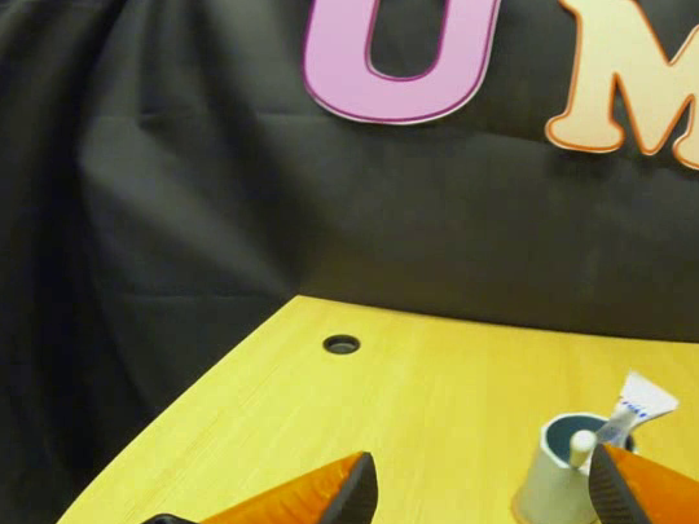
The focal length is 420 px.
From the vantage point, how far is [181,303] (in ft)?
2.426

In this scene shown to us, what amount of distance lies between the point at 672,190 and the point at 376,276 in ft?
1.658

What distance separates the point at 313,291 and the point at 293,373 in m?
0.234

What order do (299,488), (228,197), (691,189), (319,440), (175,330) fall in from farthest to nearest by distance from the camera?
(175,330) > (228,197) > (691,189) > (319,440) > (299,488)

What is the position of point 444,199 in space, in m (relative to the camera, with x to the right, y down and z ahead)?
(0.139, -0.107, 0.602)

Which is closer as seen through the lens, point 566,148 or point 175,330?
point 566,148

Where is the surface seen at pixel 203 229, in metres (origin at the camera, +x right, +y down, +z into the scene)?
(-0.261, -0.064, 0.700)

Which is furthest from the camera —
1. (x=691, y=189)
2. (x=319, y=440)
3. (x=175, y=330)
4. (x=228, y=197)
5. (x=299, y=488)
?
(x=175, y=330)

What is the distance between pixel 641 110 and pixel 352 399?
23.87 inches

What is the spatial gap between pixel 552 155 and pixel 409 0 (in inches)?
13.78

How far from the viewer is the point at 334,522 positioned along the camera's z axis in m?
0.096

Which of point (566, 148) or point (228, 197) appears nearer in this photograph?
point (566, 148)

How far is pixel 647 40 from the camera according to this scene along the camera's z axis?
41.8 centimetres

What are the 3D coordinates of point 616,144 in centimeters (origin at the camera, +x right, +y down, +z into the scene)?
(37.4, -20.6, 48.9)

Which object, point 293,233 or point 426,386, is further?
point 293,233

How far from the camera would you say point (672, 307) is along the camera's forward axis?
1.753 feet

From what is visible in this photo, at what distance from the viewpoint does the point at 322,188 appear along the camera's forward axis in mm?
642

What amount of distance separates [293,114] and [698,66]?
0.638 meters

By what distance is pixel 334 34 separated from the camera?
544 millimetres

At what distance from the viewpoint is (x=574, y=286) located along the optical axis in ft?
1.916

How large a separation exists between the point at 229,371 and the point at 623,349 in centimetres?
59.3

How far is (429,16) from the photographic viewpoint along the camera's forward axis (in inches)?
19.84

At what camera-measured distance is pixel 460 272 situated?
0.638 meters
